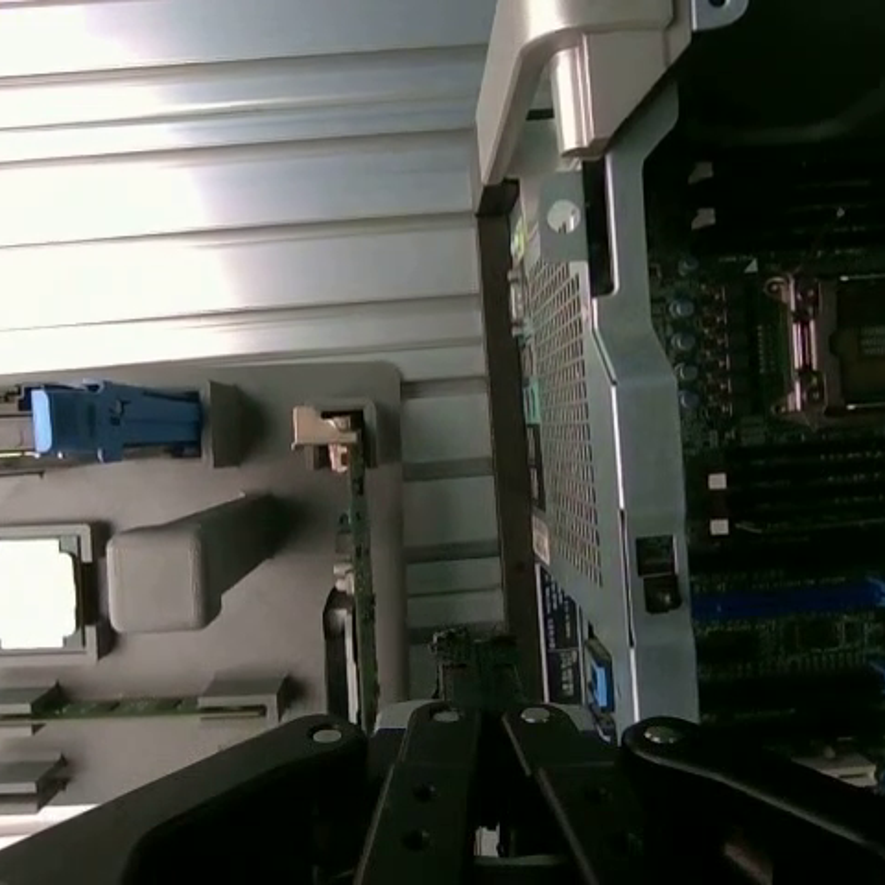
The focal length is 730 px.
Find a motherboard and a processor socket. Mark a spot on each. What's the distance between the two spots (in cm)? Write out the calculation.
Motherboard: at (839, 295), depth ~ 32.8 cm
Processor socket: at (876, 330), depth ~ 32.9 cm
Gap in the image plane ~ 2.4 cm
Depth gap = 32.9 - 32.8 = 0.1 cm
Distance = sqrt(gap in the image plane**2 + depth gap**2) = sqrt(2.4**2 + 0.1**2) = 2.4 cm
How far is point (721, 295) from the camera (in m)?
0.329
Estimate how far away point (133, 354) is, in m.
0.349
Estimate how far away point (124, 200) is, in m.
0.346
